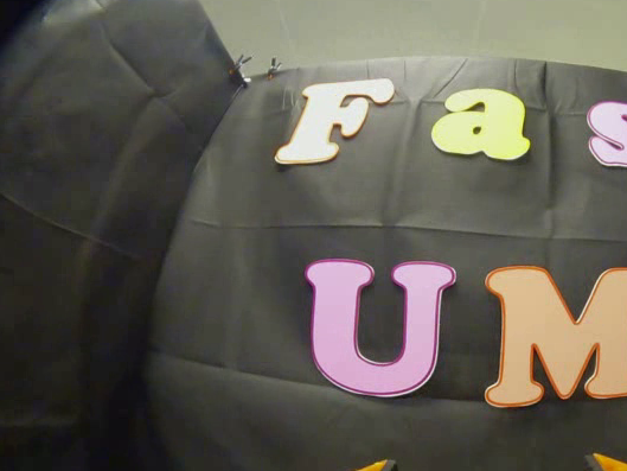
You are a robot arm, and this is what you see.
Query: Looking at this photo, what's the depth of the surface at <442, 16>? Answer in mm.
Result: approx. 1626 mm
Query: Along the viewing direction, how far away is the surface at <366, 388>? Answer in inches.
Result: approx. 25.5 in
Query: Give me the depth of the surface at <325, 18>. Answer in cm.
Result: approx. 185.4 cm
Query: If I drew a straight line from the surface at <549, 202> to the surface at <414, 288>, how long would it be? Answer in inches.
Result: approx. 13.4 in
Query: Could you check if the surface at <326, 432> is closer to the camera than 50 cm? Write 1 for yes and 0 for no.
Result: 0
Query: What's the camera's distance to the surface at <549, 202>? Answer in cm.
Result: approx. 63.6 cm
